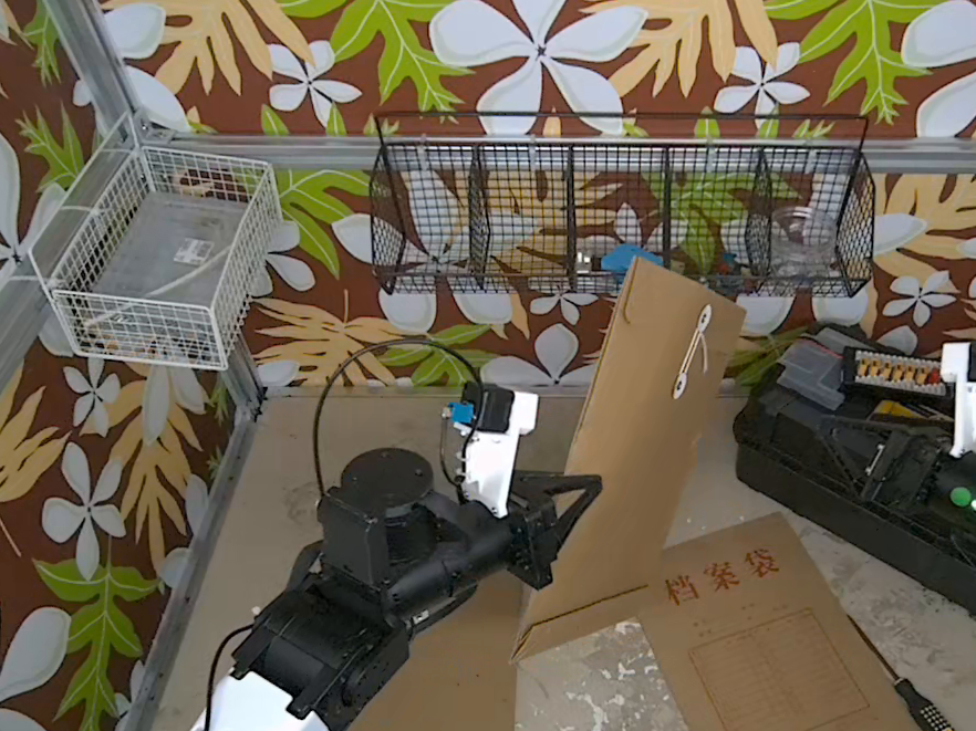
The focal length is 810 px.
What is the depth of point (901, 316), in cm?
115.9
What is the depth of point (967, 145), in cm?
95.9
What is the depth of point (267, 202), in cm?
92.8
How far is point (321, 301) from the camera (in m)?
1.136
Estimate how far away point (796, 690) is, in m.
0.929
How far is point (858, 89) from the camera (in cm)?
90.5
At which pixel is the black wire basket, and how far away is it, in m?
(575, 202), 0.985 m
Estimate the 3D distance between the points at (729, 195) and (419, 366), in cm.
53.2
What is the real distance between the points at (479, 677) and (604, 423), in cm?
44.0
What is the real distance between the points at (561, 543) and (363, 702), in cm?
19.0
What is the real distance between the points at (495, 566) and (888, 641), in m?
0.593
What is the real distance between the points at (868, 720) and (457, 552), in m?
0.575
